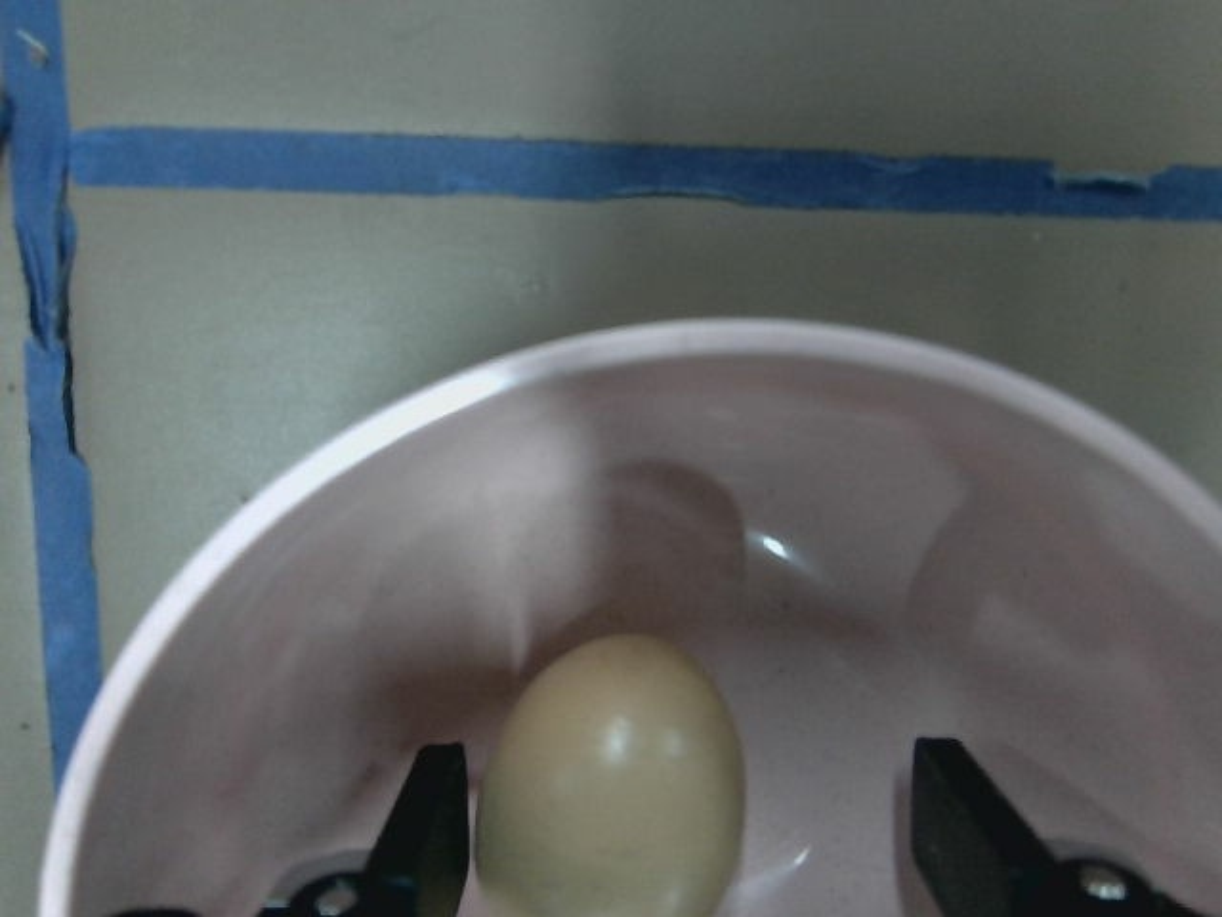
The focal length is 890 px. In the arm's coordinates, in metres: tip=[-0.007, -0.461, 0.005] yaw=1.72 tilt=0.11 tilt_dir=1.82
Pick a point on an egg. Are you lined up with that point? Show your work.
Egg: at (611, 784)
Where the gripper would land: (684, 779)
Gap right in the picture ~ -0.015 m
Gap up in the picture ~ 0.014 m
Picture right, in the arm's axes = (cos(yaw), sin(yaw)) = (cos(1.72), sin(1.72)) = (-0.149, 0.989)
Picture up, in the arm's axes = (-sin(yaw), cos(yaw)) = (-0.989, -0.149)
Move = gap right * picture right + gap up * picture up = -0.015 * (-0.149, 0.989) + 0.014 * (-0.989, -0.149) = (-0.012, -0.017) m
Target = tip + move = (-0.007, -0.461) + (-0.012, -0.017) = (-0.019, -0.478) m
Distance to move = sqrt((-0.012)**2 + (-0.017)**2) = 0.021 m
Lined up (within 0.02 m)? 0.021 >= 0.02, so no
